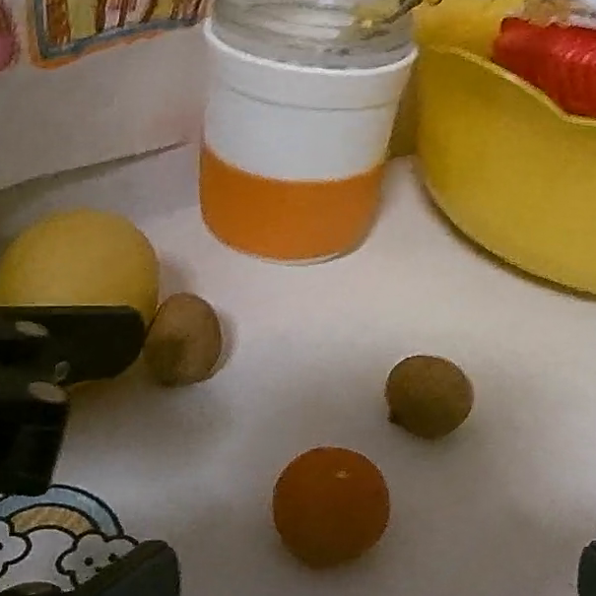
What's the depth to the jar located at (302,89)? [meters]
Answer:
About 0.248 meters.
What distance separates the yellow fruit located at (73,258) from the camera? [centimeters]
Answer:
About 20.7 centimeters.
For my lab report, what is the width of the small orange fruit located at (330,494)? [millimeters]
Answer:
33 millimeters, roughly.
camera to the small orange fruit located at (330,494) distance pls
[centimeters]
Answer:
Estimated at 19.7 centimeters.
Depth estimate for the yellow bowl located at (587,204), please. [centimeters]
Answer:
I'd say 27.3 centimeters.
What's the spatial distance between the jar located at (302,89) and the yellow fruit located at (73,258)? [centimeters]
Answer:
Roughly 10.1 centimeters in a straight line.
